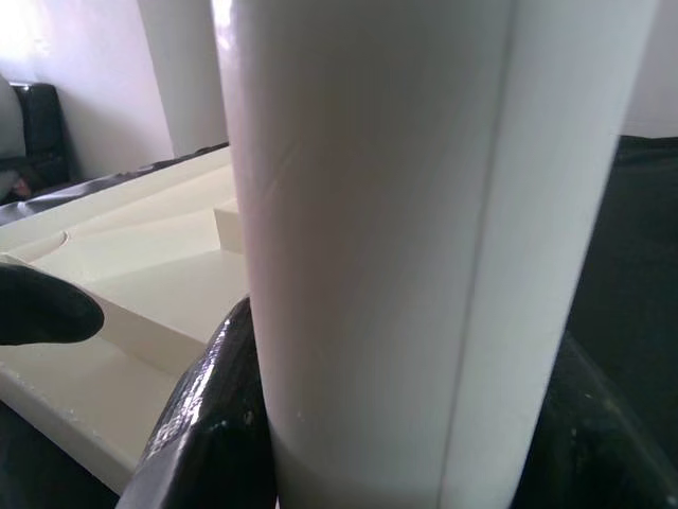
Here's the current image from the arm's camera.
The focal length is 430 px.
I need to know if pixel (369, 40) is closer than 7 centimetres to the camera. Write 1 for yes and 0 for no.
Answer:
1
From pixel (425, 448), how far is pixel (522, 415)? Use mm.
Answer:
13 millimetres
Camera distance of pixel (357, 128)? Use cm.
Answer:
4.4 centimetres
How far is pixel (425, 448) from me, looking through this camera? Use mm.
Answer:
52 millimetres
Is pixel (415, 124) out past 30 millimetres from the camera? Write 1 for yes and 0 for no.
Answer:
1
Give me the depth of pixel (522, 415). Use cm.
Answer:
5.4 centimetres
